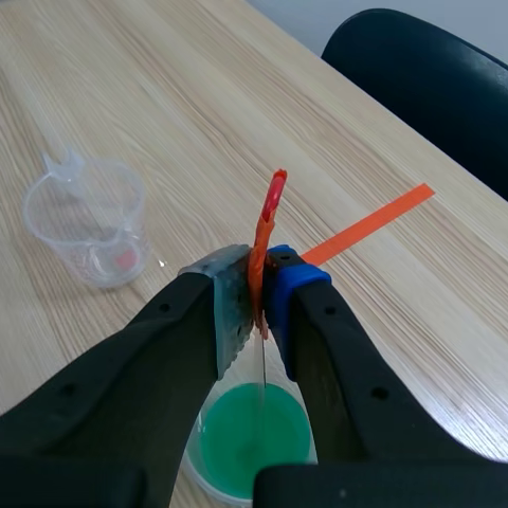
### Let me know whether the measuring cup near (84, 209) exceeds 5 cm in width.
Yep.

### Give an estimate of the distance between the black seat near (486, 115) and the measuring cup near (84, 209).
Close to 48.8 cm.

### the depth at the black seat?
The black seat sits about 52.1 cm away.

### how far away is the measuring cup near (84, 209) from the camera in this shot
Close to 43.2 cm.

